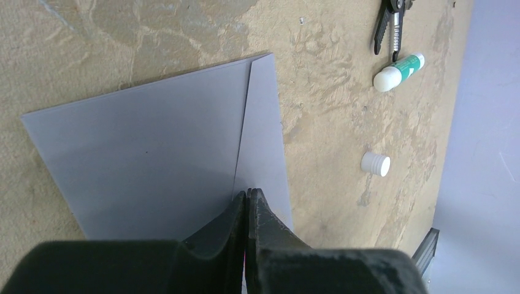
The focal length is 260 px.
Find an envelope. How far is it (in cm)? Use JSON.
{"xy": [154, 148], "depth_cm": 11.0}
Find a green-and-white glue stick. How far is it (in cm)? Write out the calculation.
Location: (398, 71)
Edges: (393, 63), (404, 79)
Span in the image = √((404 − 393)² + (79 − 63)²) = 19 px
Actual span ≈ 1.8 cm
Depth = focal length × actual span / span in the image = 260 × 1.8 / 19 = 24.6 cm
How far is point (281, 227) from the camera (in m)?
0.094
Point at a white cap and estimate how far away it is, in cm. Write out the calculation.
Location: (374, 162)
Edges: (362, 160), (389, 167)
Span in the image = √((389 − 362)² + (167 − 160)²) = 28 px
Actual span ≈ 2.5 cm
Depth = focal length × actual span / span in the image = 260 × 2.5 / 28 = 23.2 cm
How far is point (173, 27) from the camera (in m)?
0.106
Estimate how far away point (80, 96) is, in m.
0.089
